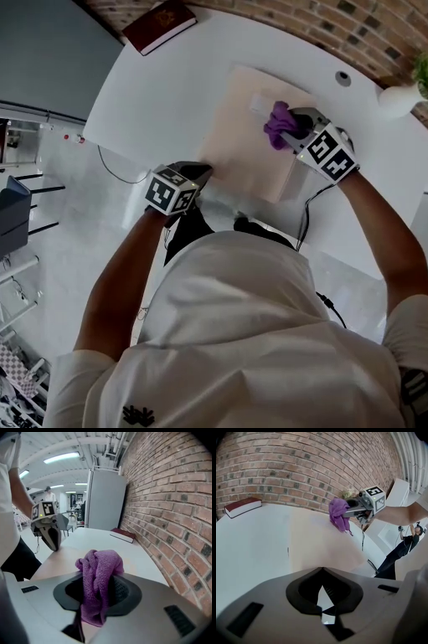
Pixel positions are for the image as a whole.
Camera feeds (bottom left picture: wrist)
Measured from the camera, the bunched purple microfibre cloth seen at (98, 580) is 6.7 centimeters away.
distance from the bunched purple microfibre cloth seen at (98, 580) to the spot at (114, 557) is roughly 4.5 centimeters
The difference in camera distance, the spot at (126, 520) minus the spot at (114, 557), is 78.0 centimeters.
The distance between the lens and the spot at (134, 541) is 57.9 centimeters.
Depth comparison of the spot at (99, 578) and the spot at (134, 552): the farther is the spot at (134, 552).
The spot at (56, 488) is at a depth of 318.3 centimeters.
